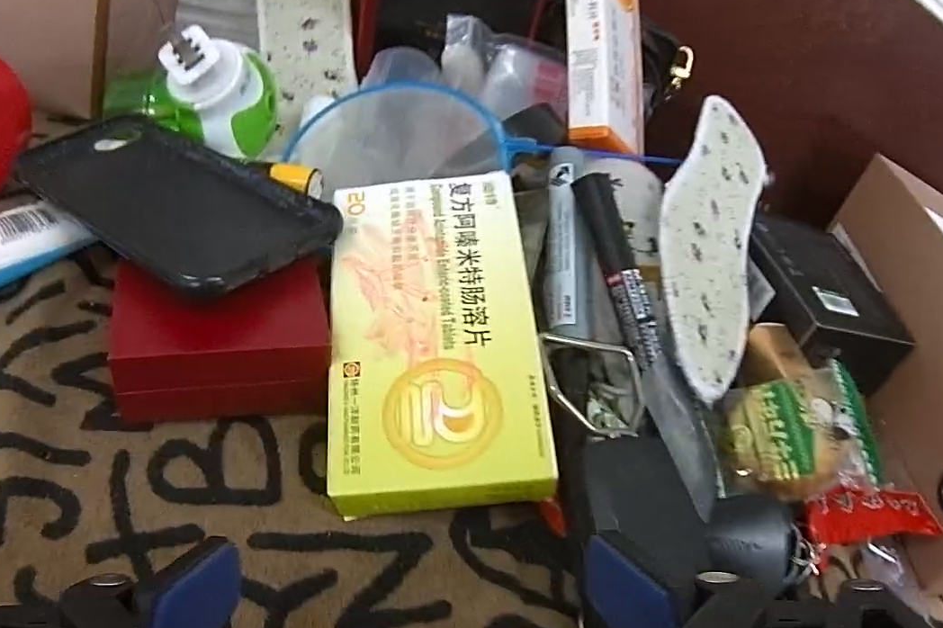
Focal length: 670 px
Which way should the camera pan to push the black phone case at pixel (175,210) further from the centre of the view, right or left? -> right
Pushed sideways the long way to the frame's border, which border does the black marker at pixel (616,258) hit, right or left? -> left
